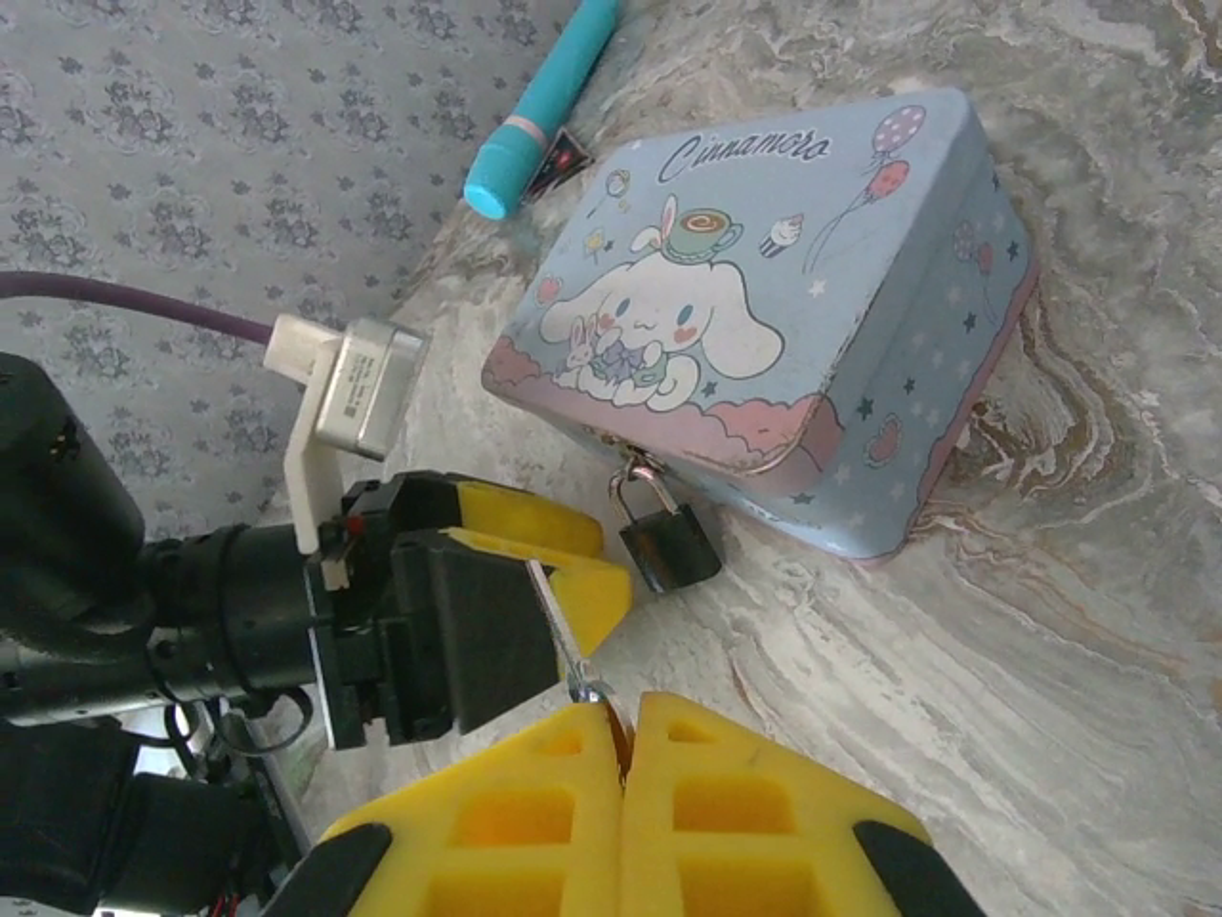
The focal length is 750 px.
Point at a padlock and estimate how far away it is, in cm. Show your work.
Position in the image: (673, 553)
Opposite edges: (624, 469), (690, 583)
Size in pixels = √((690 - 624)² + (583 - 469)²) = 132 px
Real size ≈ 4.9 cm
Depth = focal length · real size / size in pixels = 750 · 4.9 / 132 = 27.8 cm
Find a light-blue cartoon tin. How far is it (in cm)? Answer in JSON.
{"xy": [774, 304], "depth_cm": 22.0}
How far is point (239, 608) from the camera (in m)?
0.234
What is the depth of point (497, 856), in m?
0.060
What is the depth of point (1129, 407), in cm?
21.3
